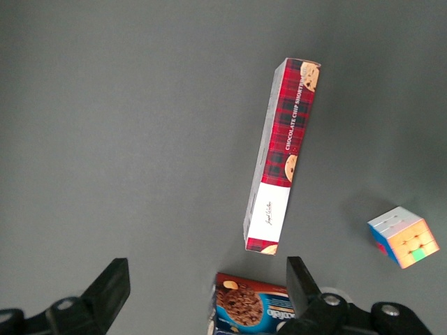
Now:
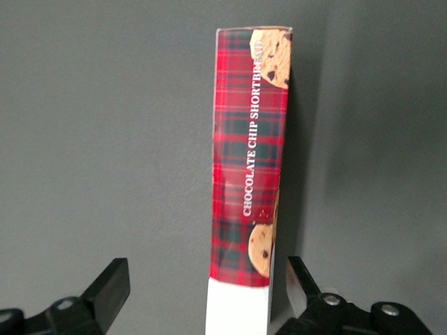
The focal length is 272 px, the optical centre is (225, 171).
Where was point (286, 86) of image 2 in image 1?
[313, 91]
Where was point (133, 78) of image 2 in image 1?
[204, 66]
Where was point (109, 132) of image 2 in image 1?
[181, 98]
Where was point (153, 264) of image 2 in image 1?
[197, 190]
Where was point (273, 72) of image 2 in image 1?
[309, 83]
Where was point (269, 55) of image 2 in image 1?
[308, 75]
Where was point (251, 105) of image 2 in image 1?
[296, 97]
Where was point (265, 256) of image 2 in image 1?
[291, 172]
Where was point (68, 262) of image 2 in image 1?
[134, 186]
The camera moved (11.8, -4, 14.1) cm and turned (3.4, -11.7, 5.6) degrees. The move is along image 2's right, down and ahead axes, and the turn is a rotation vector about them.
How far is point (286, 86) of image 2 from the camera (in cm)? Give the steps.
In image 1: (313, 91)
Lens distortion: small
Corrected for the turn = (313, 91) rotated by (-3.4, 11.7, -5.6) degrees = (369, 90)
Parallax in x = 369 − 286 = 83 px
Pixels from centre = 369 − 225 = 144 px
Depth = (focal length × move right − pixels from centre × move ahead) ÷ parallax = (272 × 11.8 − 144 × 14.1) ÷ 83 = (3209.6 − 2030.4) ÷ 83 = 1179.2 ÷ 83 = 14.2 cm
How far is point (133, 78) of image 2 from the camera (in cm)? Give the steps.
In image 1: (204, 66)
Lens distortion: small
Corrected for the turn = (204, 66) rotated by (-3.4, 11.7, -5.6) degrees = (250, 84)
Parallax in x = 250 − 133 = 117 px
Pixels from centre = 250 − 225 = 25 px
Depth = (focal length × move right − pixels from centre × move ahead) ÷ parallax = (272 × 11.8 − 25 × 14.1) ÷ 117 = (3209.6 − 352.5) ÷ 117 = 2857.1 ÷ 117 = 24.4 cm
